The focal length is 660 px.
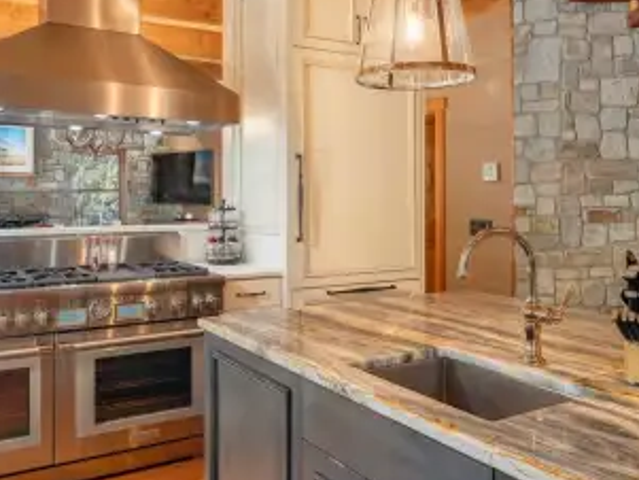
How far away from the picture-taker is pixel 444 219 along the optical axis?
5.23 m

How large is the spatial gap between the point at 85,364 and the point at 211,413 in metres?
1.16

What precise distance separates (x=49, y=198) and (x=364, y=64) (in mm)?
7808

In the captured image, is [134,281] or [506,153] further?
[506,153]

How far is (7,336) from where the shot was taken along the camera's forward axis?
2.76m

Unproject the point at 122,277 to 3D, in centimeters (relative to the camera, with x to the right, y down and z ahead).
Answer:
(-93, 17, 310)

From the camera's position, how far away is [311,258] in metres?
3.38

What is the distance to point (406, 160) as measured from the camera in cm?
363

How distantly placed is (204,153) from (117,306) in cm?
420

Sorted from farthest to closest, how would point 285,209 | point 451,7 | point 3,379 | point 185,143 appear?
point 185,143, point 285,209, point 3,379, point 451,7

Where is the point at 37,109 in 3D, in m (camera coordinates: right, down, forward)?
(-1.17, -0.54, 2.68)

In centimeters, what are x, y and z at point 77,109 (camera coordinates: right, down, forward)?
(-102, -55, 273)

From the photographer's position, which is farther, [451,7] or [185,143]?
[185,143]

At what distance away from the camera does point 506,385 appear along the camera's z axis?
155cm

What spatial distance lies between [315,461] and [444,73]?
45.6 inches

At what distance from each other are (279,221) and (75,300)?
3.42ft

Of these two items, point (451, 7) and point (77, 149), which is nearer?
point (451, 7)

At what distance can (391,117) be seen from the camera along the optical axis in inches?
141

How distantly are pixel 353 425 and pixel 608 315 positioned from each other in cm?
108

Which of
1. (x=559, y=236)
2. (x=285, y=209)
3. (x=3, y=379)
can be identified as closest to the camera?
(x=3, y=379)

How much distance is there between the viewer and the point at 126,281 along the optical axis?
3027 mm

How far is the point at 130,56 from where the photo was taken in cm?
299

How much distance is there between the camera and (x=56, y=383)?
2.87m
